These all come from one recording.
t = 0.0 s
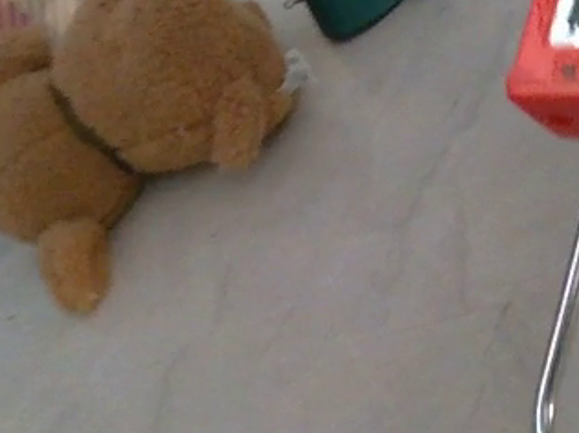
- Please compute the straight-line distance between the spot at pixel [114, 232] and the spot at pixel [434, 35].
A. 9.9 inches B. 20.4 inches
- A. 9.9 inches
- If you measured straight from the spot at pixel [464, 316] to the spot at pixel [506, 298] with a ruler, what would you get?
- 0.8 inches
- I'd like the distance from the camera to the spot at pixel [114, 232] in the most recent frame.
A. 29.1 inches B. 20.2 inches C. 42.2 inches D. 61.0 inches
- B. 20.2 inches
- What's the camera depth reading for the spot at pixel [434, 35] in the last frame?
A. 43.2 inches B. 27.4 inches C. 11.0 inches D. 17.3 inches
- D. 17.3 inches
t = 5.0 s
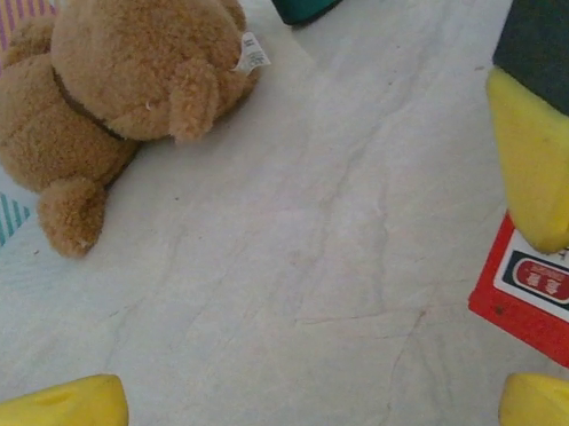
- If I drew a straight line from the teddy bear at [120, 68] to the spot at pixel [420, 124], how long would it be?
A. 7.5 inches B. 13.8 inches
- A. 7.5 inches
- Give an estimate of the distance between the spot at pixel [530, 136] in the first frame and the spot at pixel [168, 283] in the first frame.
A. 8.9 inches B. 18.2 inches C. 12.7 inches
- A. 8.9 inches
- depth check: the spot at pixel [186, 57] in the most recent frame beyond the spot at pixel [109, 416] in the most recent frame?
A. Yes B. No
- A. Yes
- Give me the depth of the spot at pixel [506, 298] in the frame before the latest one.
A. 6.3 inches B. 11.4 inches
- B. 11.4 inches
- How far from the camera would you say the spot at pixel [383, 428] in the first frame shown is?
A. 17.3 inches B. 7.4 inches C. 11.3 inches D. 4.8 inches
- C. 11.3 inches
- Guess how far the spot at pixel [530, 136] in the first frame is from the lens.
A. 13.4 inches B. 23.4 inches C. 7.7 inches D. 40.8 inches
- A. 13.4 inches
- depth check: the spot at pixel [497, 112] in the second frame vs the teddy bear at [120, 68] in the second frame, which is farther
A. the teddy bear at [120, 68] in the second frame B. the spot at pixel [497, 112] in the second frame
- A. the teddy bear at [120, 68] in the second frame
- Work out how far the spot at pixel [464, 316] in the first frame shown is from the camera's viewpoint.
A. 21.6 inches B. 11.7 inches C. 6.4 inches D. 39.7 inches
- B. 11.7 inches
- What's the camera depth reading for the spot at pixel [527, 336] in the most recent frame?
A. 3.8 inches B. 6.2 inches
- A. 3.8 inches
